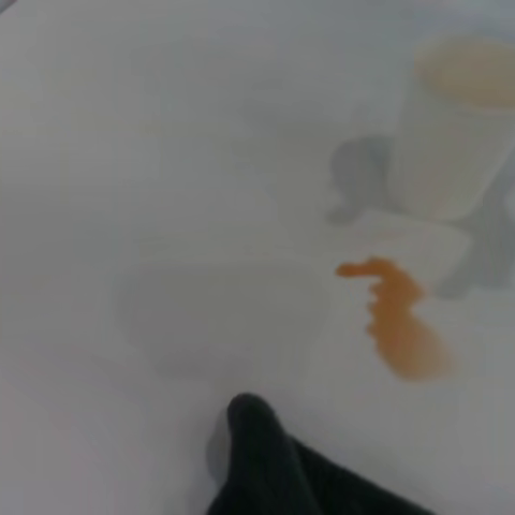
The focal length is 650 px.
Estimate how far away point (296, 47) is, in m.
0.489
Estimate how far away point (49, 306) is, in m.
0.309
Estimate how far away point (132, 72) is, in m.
0.450
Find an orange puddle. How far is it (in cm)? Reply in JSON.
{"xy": [398, 318], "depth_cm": 32.1}
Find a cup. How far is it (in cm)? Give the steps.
Pixel: (457, 122)
Endpoints: (444, 220), (493, 41)
Size in pixels = √((493 - 444)² + (220 - 41)²) = 186 px
Physical size ≈ 9.8 cm
Distance from the camera = focal length × physical size / size in pixels = 650 × 9.8 / 186 = 34.2 cm
